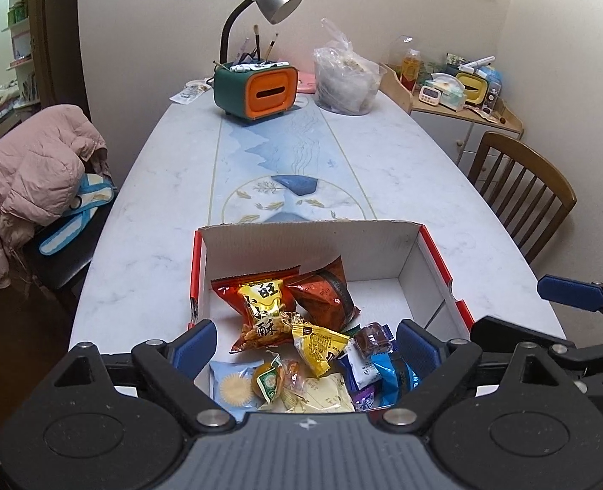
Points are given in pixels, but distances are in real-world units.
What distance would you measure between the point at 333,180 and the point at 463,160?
32.55 inches

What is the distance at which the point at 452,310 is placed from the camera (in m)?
0.32

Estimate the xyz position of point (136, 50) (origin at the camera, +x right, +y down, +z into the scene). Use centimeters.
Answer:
(-65.9, -77.3, 96.6)

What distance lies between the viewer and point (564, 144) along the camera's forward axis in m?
0.87

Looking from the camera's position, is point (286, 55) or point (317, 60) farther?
point (286, 55)

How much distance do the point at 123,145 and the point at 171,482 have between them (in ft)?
5.00

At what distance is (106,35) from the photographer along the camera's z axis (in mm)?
881

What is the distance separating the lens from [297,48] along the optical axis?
109.4 centimetres

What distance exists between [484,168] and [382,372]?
3.754 ft

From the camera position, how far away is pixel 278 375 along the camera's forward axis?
0.30m

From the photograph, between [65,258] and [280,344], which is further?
[65,258]

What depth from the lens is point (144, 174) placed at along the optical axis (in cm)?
59.6

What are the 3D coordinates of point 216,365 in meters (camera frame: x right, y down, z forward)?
(-0.096, 0.134, 0.330)

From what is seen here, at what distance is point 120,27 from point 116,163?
0.65m

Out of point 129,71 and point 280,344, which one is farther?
point 129,71

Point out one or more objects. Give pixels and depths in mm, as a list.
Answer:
- smooth marble-patterned table (416, 168): 717 mm
- dark red pouch (323, 292): 349 mm
- red-and-yellow packet (263, 313): 328 mm
- cardboard box (310, 236): 378 mm
- small yellow wrapper (317, 345): 318 mm

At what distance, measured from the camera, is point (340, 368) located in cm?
33.0

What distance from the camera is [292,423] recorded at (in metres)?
0.06
